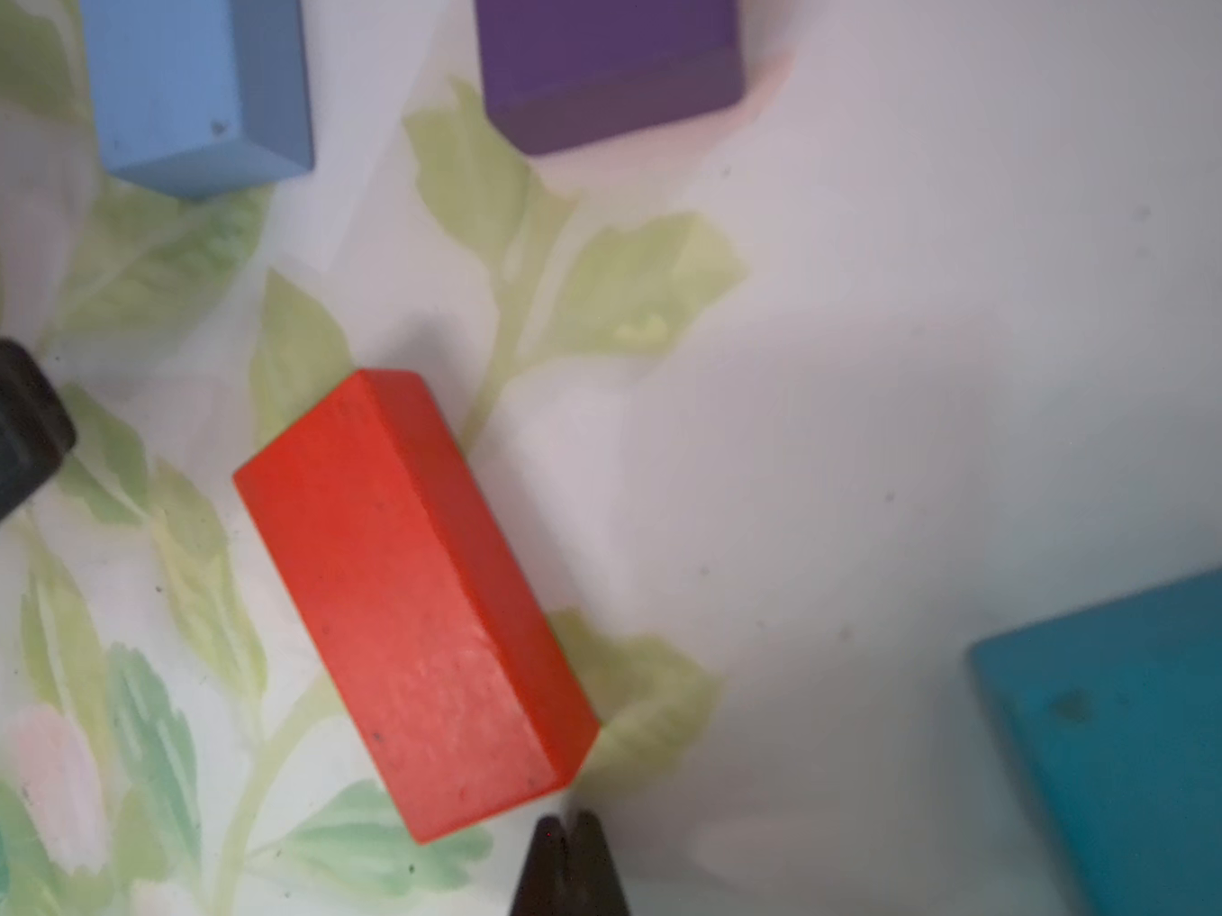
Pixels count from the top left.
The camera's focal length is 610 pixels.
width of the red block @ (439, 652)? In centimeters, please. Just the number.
3.2
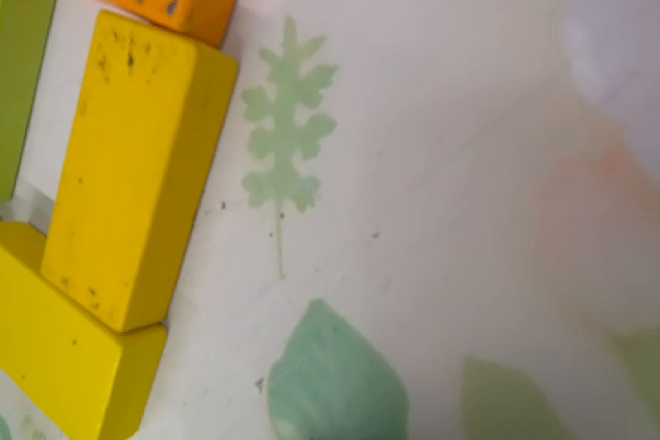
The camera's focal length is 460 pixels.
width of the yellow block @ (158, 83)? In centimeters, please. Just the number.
3.2
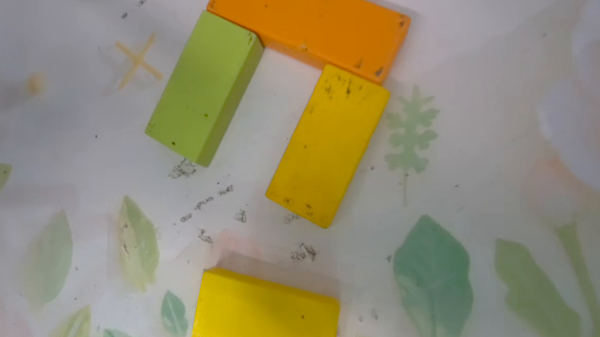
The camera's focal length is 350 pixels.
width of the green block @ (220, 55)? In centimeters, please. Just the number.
3.2
